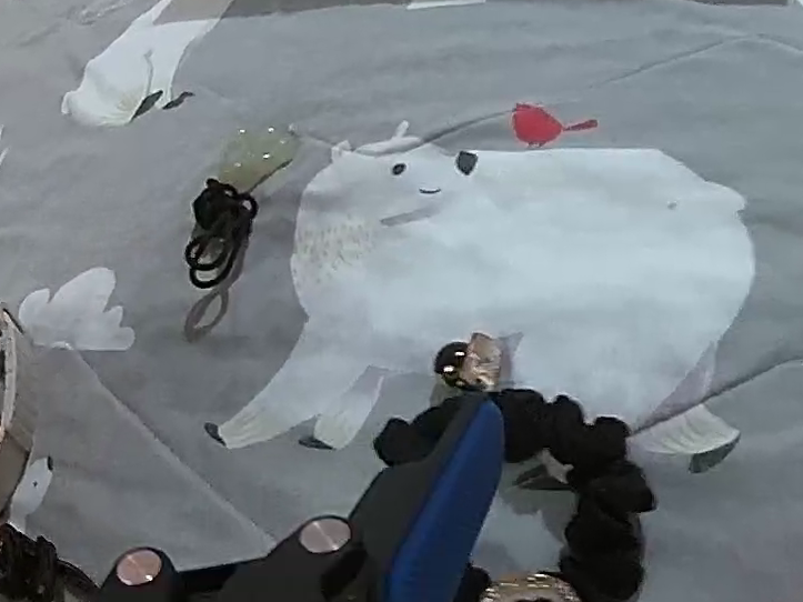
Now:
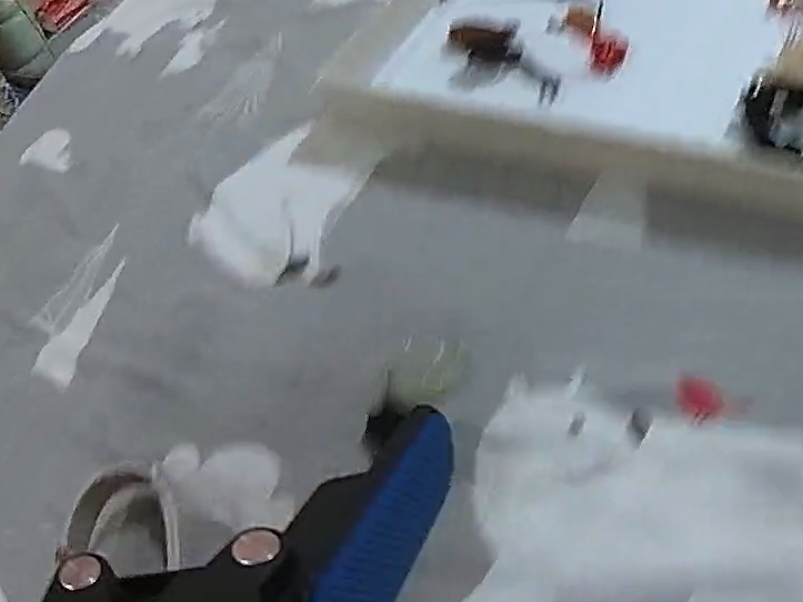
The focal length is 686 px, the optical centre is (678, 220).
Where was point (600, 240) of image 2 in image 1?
[442, 3]
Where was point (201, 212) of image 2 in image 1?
[74, 87]
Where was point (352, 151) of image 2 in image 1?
[212, 1]
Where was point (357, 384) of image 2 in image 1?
[194, 184]
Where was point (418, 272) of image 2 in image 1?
[259, 74]
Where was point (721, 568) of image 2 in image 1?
[564, 297]
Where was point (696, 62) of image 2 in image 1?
out of view
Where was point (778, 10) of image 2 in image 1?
out of view
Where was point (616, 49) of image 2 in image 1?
out of view
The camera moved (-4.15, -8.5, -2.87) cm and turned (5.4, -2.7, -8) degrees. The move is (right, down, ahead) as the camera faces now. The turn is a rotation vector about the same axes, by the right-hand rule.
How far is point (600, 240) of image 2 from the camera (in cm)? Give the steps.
In image 1: (442, 3)
Lens distortion: too large to triangulate
Depth ≈ 30.8 cm
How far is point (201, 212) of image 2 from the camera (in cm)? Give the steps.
In image 1: (74, 87)
Lens distortion: too large to triangulate
Depth ≈ 30.3 cm
